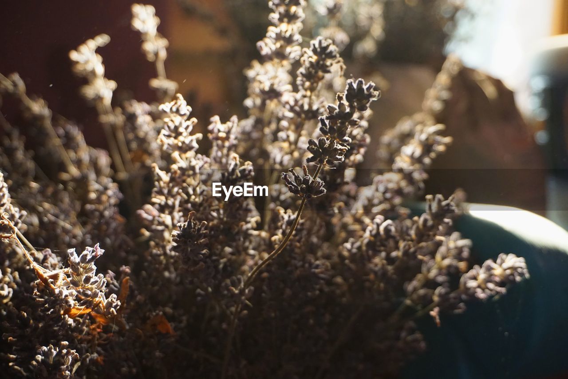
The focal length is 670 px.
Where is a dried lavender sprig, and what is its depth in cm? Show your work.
Pixel: (100, 94)
Endpoints: (85, 41), (125, 177)
Span in pixels = √((125 - 85)² + (177 - 41)²) = 142 px
Actual span ≈ 6.8 cm
Depth = focal length · actual span / span in pixels = 670 · 6.8 / 142 = 32.1 cm
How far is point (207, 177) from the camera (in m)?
0.276
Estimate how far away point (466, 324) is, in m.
0.325
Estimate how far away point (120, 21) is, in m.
0.314
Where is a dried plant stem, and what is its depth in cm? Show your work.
Pixel: (282, 243)
Endpoints: (246, 288), (321, 165)
Span in pixels = √((321 - 246)² + (288 - 165)²) = 144 px
Actual span ≈ 5.3 cm
Depth = focal length · actual span / span in pixels = 670 · 5.3 / 144 = 24.7 cm
